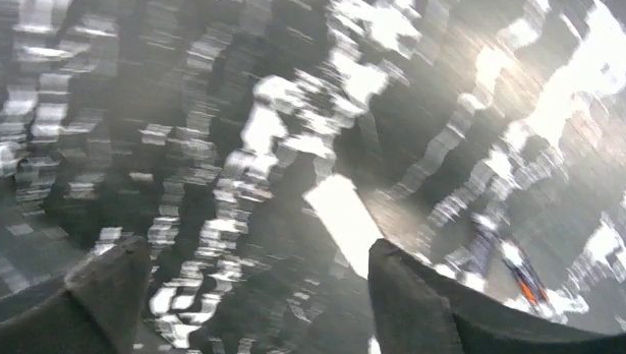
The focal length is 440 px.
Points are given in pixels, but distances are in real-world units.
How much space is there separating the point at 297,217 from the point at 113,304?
0.604 feet

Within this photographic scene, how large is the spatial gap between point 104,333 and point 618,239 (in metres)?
0.25

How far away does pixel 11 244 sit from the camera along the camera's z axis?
379 millimetres

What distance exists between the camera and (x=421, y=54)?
0.25 m

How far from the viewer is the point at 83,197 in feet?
1.13

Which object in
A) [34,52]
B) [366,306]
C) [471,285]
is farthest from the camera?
[34,52]

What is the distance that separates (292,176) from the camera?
0.938 ft

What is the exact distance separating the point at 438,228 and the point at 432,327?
18.0 centimetres

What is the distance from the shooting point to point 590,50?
0.23 m

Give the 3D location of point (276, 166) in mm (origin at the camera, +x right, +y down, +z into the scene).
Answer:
(-25, -7, 288)

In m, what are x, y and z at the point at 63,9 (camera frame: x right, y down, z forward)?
(-0.190, -0.128, 0.325)

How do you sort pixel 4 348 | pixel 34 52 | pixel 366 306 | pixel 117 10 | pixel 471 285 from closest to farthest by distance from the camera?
pixel 4 348, pixel 471 285, pixel 366 306, pixel 117 10, pixel 34 52

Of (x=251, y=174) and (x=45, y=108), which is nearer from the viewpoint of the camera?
(x=251, y=174)

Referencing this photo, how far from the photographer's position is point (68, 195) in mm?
349

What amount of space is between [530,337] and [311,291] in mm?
238

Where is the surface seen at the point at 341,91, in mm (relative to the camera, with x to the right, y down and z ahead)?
(16, -51, 269)

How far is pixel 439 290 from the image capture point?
0.10 m

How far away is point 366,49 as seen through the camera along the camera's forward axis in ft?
0.86

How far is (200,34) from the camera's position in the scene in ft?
0.96

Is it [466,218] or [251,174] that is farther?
[251,174]

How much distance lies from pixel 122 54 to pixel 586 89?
29.0 cm

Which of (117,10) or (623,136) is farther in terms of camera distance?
(117,10)

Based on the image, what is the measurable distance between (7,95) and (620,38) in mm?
426
